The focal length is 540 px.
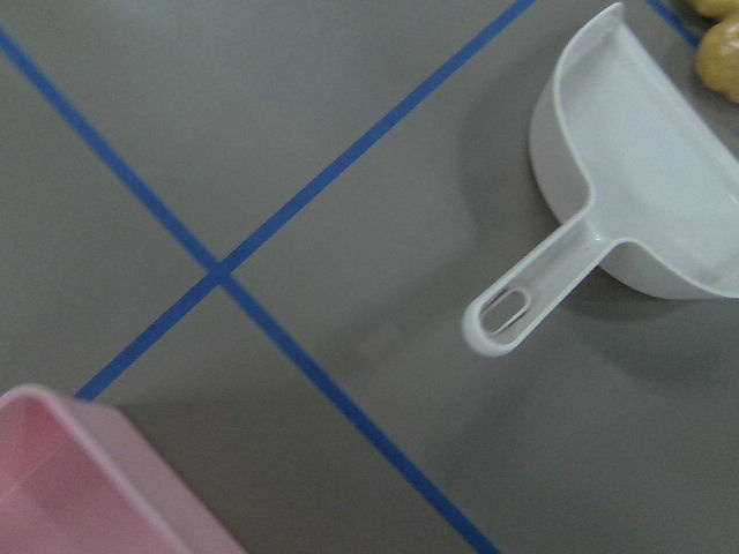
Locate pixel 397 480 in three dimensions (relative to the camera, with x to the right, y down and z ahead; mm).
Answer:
(18, 127, 340)

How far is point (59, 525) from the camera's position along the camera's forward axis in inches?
12.04

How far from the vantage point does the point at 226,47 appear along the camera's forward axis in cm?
39.2

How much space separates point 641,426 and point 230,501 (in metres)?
0.278

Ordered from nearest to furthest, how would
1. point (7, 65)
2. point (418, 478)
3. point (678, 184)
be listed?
1. point (418, 478)
2. point (7, 65)
3. point (678, 184)

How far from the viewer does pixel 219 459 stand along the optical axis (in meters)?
0.328

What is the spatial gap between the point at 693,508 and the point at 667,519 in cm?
2.1

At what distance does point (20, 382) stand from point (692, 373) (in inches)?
17.62

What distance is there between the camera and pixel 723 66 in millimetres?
407

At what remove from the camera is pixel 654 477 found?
0.364m

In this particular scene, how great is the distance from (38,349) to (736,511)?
18.58 inches

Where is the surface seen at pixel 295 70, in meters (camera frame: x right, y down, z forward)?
(-0.055, -0.154, 0.395)

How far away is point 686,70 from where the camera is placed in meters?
0.443

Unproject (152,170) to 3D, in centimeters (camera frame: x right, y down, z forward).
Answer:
(-14.8, -7.5, 36.5)

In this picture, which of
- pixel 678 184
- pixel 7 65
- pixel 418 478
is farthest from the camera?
pixel 678 184

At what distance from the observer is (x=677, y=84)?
1.439ft

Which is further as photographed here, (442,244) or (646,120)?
(646,120)

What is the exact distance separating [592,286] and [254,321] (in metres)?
0.241

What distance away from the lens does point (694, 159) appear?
1.389 feet

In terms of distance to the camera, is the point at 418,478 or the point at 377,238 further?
the point at 377,238

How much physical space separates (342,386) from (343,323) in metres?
0.041

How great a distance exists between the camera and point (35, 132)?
1.178 feet

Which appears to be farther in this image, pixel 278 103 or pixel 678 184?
pixel 678 184
